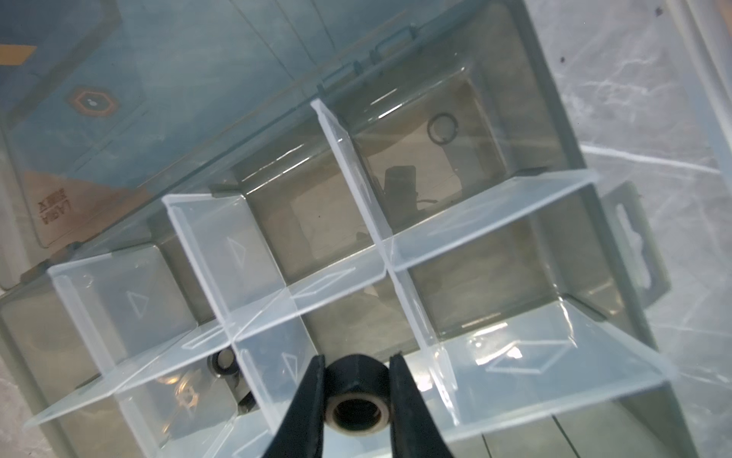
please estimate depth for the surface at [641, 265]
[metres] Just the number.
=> 0.095
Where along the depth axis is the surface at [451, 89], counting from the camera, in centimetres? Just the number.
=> 13.3
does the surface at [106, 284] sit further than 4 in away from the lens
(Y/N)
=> Y.
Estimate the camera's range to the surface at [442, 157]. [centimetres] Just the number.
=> 13.8
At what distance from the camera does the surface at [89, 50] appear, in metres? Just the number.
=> 0.161
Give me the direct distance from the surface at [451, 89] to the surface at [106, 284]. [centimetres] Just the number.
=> 20.5
